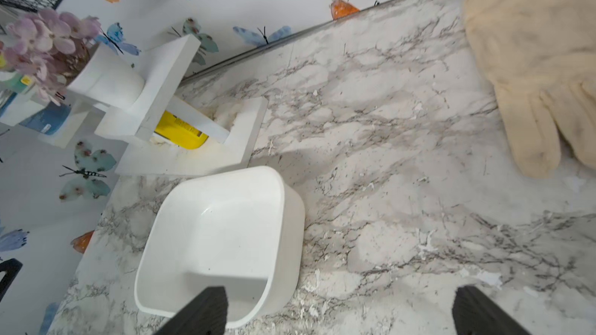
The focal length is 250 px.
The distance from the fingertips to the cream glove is 30.5 centimeters.
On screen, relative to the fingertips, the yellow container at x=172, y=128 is higher.
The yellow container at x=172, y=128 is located 45.0 centimeters from the end effector's fingertips.
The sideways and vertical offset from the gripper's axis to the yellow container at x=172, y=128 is 28.1 centimeters to the left and 6.3 centimeters down.
